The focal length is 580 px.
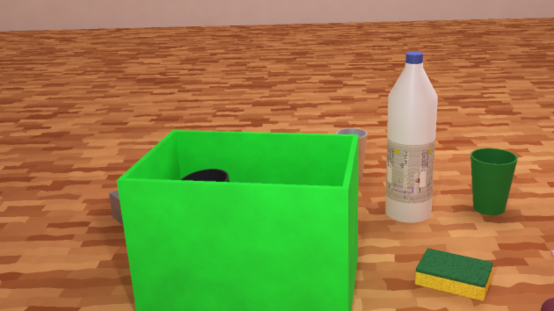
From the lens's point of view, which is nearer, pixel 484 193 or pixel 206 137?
pixel 206 137

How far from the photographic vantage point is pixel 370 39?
110.89 inches

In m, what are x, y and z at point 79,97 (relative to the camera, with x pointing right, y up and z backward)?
(-0.674, 0.201, -2.005)

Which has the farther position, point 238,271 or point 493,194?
point 493,194

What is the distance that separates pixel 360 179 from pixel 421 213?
0.700ft

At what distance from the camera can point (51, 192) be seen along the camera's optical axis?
127.1 cm

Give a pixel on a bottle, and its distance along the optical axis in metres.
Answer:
(411,143), 1.010 metres

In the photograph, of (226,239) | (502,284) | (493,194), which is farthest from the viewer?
(493,194)

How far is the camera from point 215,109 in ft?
5.921

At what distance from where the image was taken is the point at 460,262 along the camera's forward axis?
2.891ft

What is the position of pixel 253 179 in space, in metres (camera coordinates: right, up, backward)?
(-0.037, -0.039, -0.937)

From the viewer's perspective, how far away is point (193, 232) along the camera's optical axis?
766 millimetres

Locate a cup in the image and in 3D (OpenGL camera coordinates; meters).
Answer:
(492, 179), at (0.396, -0.045, -1.042)

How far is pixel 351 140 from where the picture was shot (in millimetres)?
879

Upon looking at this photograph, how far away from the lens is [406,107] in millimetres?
989

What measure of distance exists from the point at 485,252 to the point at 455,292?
14.3cm

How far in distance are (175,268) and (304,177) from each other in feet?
0.819

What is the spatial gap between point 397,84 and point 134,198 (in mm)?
501

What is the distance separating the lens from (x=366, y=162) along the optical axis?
1351 millimetres
